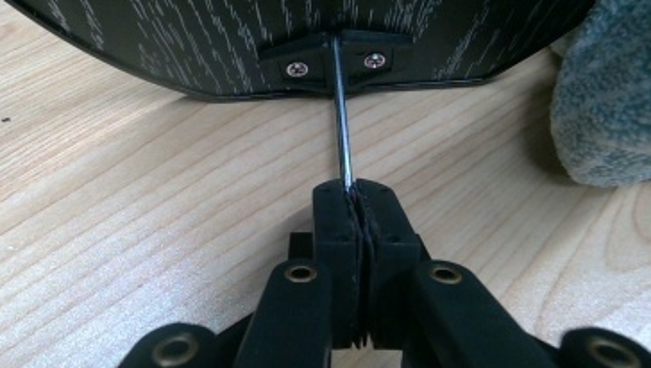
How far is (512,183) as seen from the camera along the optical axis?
0.401ft

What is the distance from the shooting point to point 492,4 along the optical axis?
10.7cm

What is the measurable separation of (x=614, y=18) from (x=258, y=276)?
11.2 cm

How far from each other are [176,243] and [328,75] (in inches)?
2.57

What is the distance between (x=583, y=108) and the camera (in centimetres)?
10.4

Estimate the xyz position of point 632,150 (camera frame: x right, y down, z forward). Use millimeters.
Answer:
(75, -8, 97)

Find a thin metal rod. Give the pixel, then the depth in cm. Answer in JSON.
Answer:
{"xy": [340, 111], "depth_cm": 11.0}

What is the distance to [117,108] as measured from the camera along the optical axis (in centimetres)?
14.1

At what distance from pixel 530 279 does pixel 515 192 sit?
0.028 meters

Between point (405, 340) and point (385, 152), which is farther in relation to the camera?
point (385, 152)

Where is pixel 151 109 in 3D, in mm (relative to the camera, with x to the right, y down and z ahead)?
(-64, -27, 140)

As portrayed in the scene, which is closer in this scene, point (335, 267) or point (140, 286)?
point (335, 267)

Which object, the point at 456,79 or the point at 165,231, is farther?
the point at 456,79

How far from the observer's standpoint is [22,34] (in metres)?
0.164

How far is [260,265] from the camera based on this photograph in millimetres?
108

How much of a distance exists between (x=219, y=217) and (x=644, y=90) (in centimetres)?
11.0

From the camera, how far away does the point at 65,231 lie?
114 mm

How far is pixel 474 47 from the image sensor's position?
0.123 m
